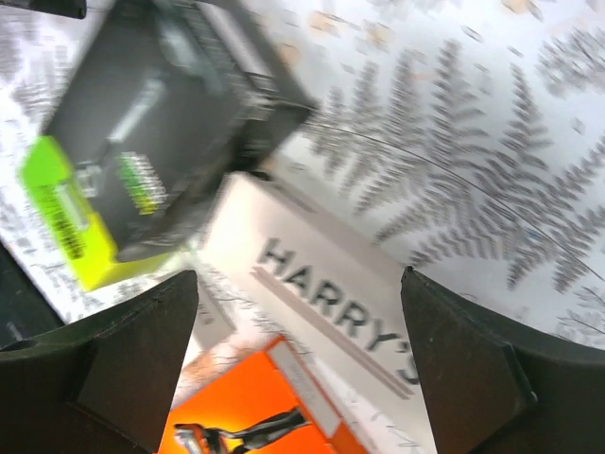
(1) Taking the slim box at (181, 96) as reference, does the white box at (328, 286) lie to the right or left of it in the picture?
[1] right
[2] left
Solution: 1
(2) From the gripper's fingertips, is the orange box at (266, 407) farther than 20 cm away in a straight line?
[1] No
[2] Yes
Solution: 1
(3) quick one: in the image, would the white box at (328, 286) go down or up to get to the slim box at (181, 96)?
[1] down
[2] up
Solution: 2
